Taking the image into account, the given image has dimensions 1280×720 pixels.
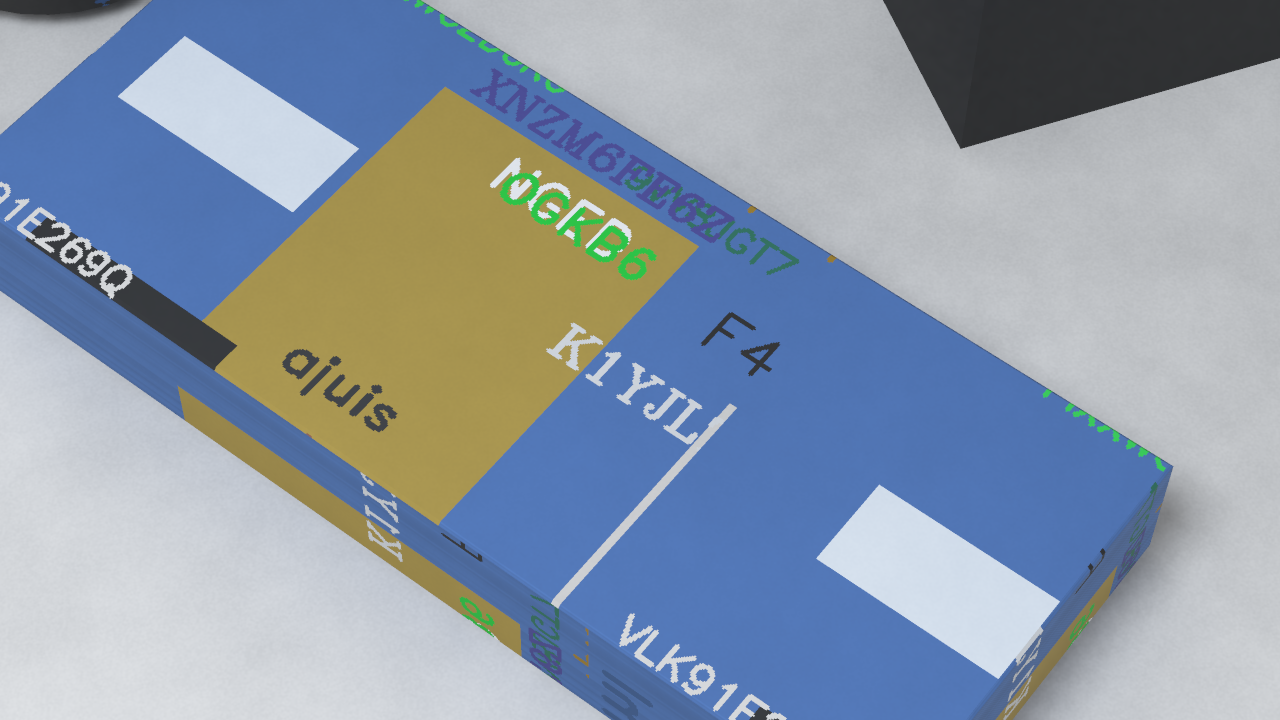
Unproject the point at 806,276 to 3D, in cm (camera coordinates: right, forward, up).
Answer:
(3.6, 65.6, 1.8)

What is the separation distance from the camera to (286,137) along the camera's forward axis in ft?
2.216

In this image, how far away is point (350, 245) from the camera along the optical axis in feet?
2.163

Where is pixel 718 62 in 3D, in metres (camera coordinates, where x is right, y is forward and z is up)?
(0.019, 0.732, 0.072)

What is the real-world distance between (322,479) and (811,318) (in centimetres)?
11.0

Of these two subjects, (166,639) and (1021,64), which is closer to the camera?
(166,639)

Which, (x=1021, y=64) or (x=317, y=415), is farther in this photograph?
(x=1021, y=64)

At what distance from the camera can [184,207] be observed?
664 millimetres

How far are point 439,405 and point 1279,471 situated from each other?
0.187 m

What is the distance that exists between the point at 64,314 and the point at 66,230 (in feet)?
0.079

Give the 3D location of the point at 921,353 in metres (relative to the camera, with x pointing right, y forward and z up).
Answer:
(0.060, 0.645, 0.001)

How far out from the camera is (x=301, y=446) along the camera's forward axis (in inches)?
25.19

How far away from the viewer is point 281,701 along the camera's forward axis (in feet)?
2.088

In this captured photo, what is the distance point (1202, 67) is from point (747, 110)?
10.9 centimetres

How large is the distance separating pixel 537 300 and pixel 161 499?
0.094 m

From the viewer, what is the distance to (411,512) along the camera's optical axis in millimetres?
626

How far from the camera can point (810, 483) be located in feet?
2.058

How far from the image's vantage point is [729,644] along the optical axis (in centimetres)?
60.6

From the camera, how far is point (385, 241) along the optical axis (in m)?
0.660

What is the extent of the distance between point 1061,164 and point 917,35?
0.153 feet
